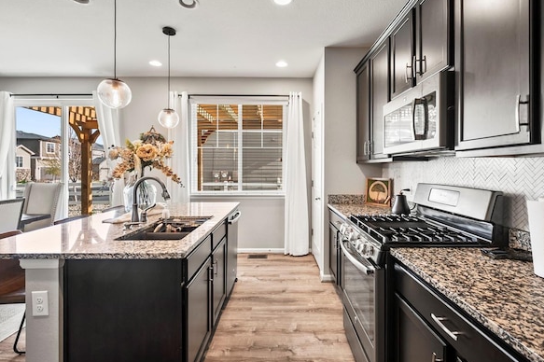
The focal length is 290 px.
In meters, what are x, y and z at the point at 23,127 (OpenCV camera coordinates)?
(-3.98, -0.86, 4.81)

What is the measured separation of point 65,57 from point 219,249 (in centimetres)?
340

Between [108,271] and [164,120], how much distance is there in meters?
2.34

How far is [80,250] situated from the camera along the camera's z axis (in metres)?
1.48

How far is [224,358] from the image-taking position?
205 centimetres

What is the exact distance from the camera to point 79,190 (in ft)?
16.1

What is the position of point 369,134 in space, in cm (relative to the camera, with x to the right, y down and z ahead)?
(99, -47, 291)

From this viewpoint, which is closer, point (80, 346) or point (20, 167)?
point (80, 346)

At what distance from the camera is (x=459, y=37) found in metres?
1.44

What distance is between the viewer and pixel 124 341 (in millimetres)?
1491

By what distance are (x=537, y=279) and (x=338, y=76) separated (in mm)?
2897

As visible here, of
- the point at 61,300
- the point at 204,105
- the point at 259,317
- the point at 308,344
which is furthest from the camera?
the point at 204,105

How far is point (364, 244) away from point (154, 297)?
3.81 ft

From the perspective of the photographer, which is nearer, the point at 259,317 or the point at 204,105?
the point at 259,317

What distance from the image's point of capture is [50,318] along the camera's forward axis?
4.78 feet

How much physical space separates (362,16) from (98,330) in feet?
10.3

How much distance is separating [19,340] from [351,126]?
358 cm

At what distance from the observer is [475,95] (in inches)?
52.1

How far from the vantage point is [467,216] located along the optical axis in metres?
1.66

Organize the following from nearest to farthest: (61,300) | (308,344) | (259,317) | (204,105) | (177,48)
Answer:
(61,300), (308,344), (259,317), (177,48), (204,105)

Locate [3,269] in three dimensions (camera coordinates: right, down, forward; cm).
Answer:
(-184, 61, 207)

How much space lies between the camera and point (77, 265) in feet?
4.87

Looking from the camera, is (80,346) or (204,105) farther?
(204,105)
